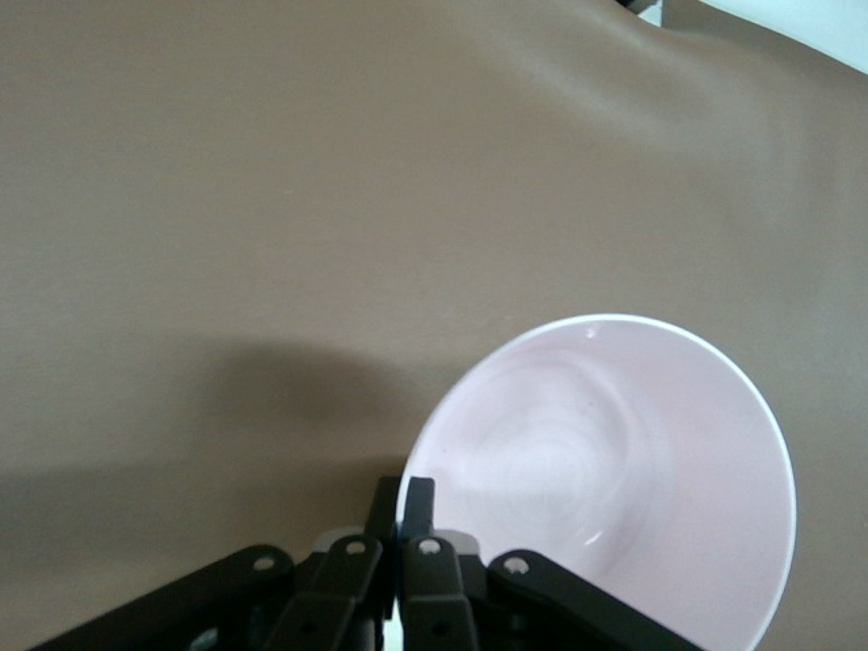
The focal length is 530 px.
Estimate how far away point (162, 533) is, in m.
0.221
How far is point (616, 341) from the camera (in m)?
0.176
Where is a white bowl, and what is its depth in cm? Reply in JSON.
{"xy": [606, 444], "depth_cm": 20.0}
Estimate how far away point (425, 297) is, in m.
0.276
